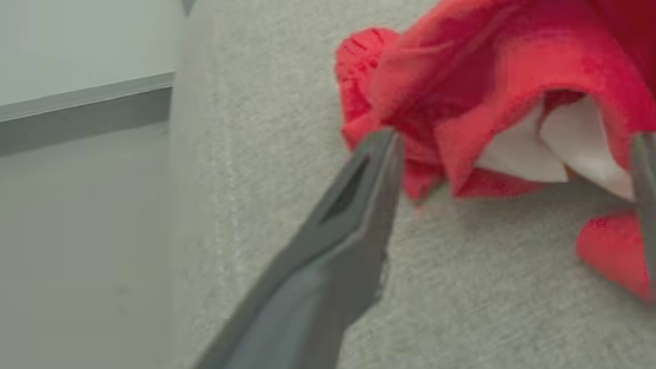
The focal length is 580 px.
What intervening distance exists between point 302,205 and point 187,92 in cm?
13.6

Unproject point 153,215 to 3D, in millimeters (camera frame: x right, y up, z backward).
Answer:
(-174, -28, -681)

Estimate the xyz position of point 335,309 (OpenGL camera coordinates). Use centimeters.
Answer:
(0.1, -1.6, -8.0)

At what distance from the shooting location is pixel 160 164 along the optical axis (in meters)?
0.734

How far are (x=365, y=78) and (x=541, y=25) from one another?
0.084 metres

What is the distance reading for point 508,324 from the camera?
6.24 inches

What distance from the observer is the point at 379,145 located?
0.324 feet

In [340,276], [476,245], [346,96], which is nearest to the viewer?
[340,276]

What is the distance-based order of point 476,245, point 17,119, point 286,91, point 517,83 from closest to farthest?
point 517,83, point 476,245, point 286,91, point 17,119

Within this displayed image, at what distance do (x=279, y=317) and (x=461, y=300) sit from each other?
0.106 metres

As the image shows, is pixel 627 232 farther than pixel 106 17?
No

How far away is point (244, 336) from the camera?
7.2 cm

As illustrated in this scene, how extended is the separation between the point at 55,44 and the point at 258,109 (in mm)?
506

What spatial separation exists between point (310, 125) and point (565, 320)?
126 mm

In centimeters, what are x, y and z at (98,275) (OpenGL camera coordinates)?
(-21.0, -8.2, -64.3)

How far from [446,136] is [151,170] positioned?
2.000 feet

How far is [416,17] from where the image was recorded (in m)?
0.263

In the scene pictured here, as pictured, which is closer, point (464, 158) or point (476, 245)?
point (464, 158)

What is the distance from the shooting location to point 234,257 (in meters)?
0.221

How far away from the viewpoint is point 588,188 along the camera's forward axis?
0.172m

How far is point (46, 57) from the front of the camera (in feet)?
2.268

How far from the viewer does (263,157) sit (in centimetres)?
24.1

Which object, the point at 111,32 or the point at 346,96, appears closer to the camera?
the point at 346,96
